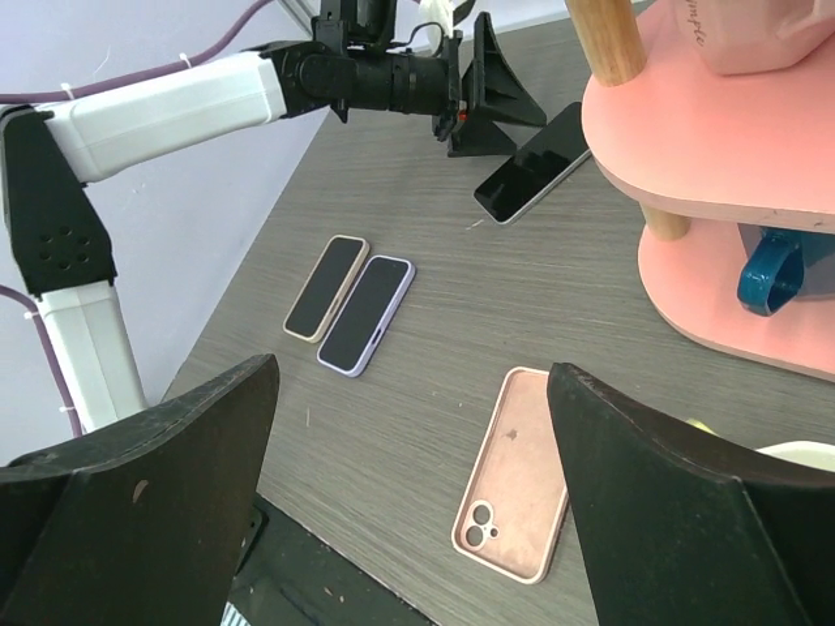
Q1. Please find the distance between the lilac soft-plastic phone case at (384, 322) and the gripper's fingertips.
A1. It measures 43.2 centimetres.

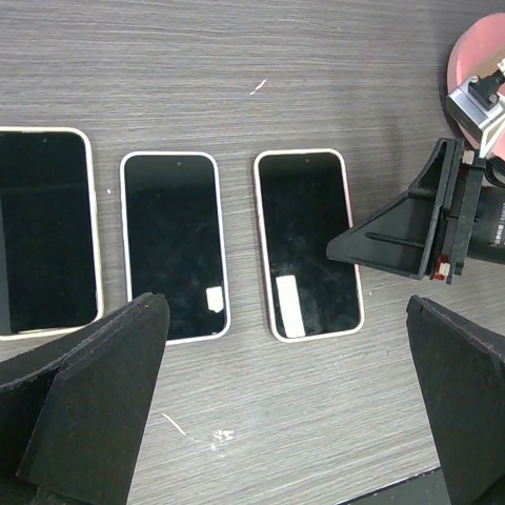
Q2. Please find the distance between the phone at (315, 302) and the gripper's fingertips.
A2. It measures 20.7 centimetres.

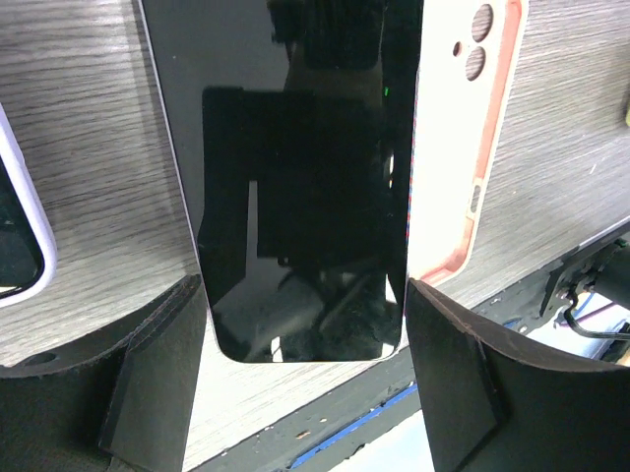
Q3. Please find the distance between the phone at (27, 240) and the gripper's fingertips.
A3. It measures 9.0 centimetres.

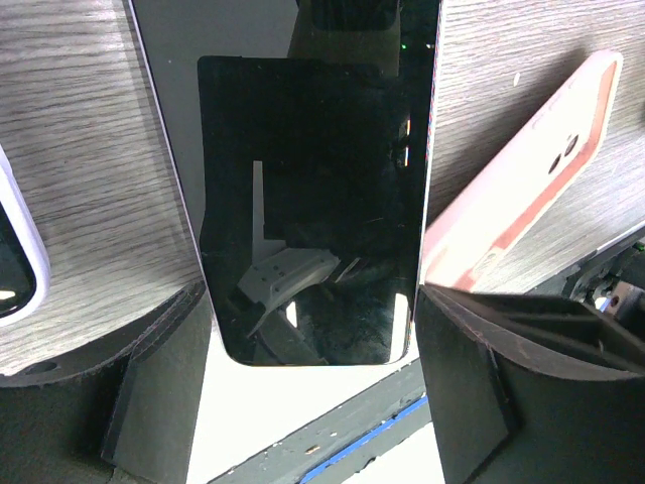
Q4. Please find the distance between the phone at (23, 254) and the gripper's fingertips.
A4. It measures 9.0 centimetres.

